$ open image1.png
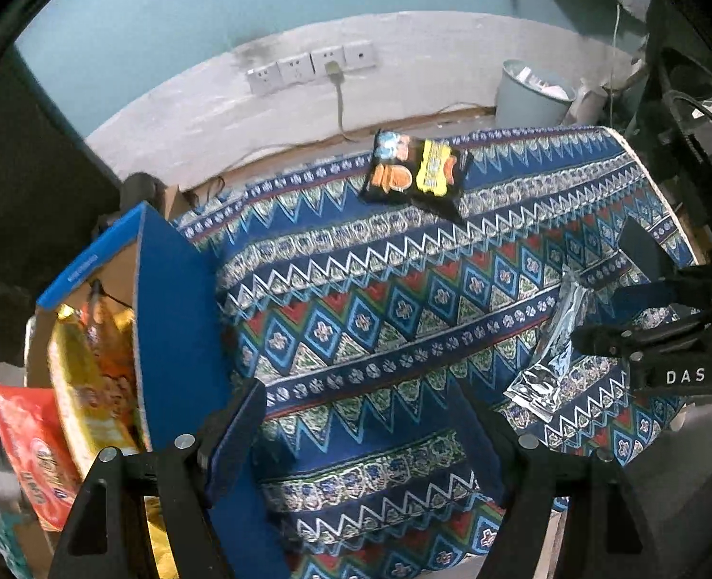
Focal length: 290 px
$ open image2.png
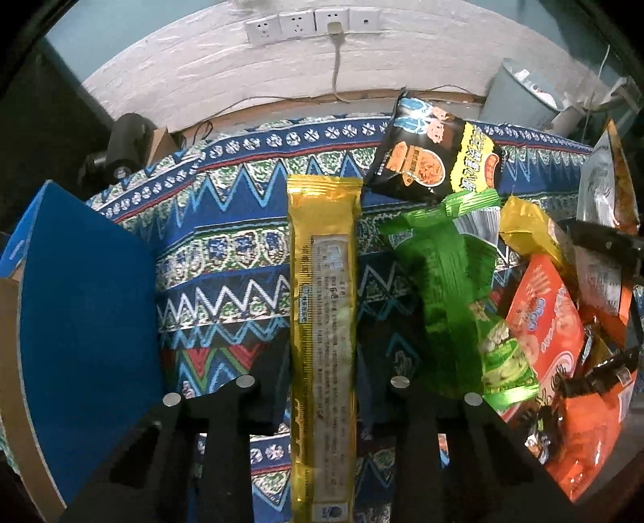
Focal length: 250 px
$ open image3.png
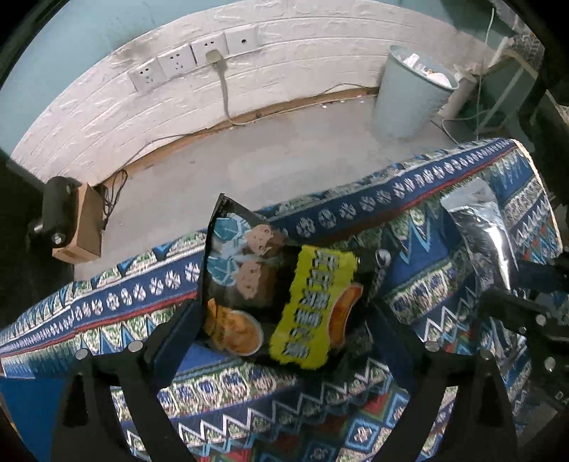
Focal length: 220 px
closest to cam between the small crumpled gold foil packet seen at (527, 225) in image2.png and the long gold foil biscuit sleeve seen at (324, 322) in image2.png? long gold foil biscuit sleeve
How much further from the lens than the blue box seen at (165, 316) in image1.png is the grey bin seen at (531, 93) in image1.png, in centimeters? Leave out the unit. 37.0
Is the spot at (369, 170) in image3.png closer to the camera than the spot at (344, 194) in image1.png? no
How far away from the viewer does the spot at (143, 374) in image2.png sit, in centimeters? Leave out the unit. 11.8
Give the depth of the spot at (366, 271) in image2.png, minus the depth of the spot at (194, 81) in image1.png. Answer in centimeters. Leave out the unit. -36.5
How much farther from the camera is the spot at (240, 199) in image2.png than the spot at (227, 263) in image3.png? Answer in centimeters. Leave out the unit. 4.9
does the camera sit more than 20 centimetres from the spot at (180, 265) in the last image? no
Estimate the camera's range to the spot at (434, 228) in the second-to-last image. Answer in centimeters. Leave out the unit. 12.1
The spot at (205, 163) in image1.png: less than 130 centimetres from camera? yes
